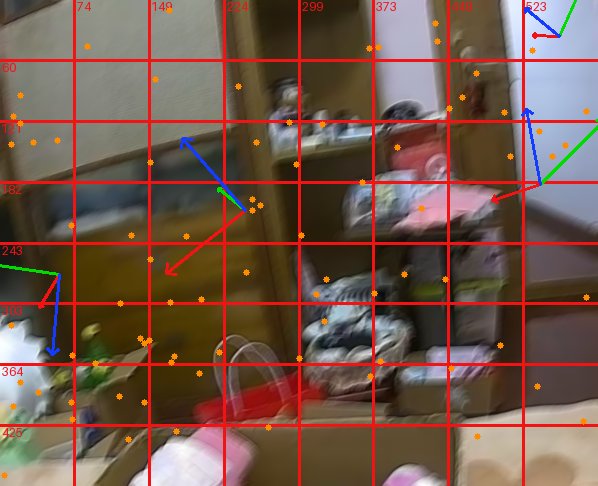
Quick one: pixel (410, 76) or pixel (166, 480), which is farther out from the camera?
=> Between pixel (166, 480) and pixel (410, 76), the greater distance from the camera belongs to pixel (410, 76).
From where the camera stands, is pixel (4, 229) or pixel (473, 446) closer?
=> Of pixel (4, 229) and pixel (473, 446), the shallower in depth is pixel (473, 446).
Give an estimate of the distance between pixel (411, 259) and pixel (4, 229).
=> The distance separating pixel (411, 259) and pixel (4, 229) is roughly 1.27 metres.
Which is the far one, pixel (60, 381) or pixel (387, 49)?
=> Depth comparison of pixel (60, 381) and pixel (387, 49): the farther is pixel (387, 49).
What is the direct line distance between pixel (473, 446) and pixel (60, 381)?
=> The distance of pixel (473, 446) from pixel (60, 381) is about 1.05 metres.
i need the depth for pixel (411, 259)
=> From the lens, pixel (411, 259) is about 1.68 metres away.
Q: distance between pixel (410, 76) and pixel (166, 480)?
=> Measured in 3D, the distance from pixel (410, 76) to pixel (166, 480) is 1.79 metres.
